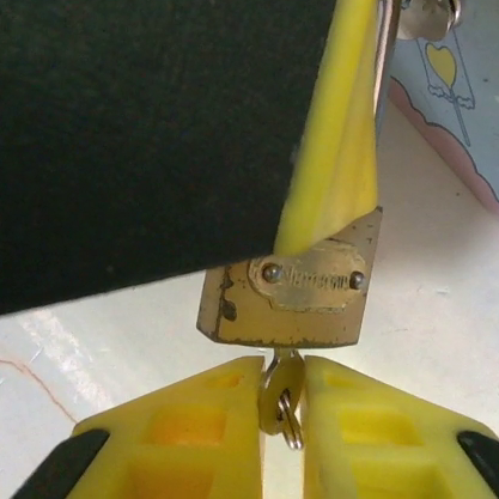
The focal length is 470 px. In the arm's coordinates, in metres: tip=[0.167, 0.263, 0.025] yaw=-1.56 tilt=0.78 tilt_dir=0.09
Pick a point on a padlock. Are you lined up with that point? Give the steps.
Padlock: at (302, 300)
Spot straight below the gripper: (284, 379)
Error right in the image ≈ 0.004 m
Error up in the image ≈ 0.014 m
Image right, in the arm's axes = (cos(yaw), sin(yaw)) = (cos(-1.56), sin(-1.56)) = (0.011, -1.000)
Image up, in the arm's axes = (-sin(yaw), cos(yaw)) = (1.000, 0.011)
Move = error right · image right + error up · image up = 0.004 · (0.011, -1.000) + 0.014 · (1.000, 0.011) = (0.014, -0.004) m
Goal = tip + move = (0.167, 0.263) + (0.014, -0.004) = (0.181, 0.259) m
Length of the move = √(0.014² + (-0.004)²) = 0.015 m
Lined up (within 0.02 m)? 0.015 < 0.02, so yes
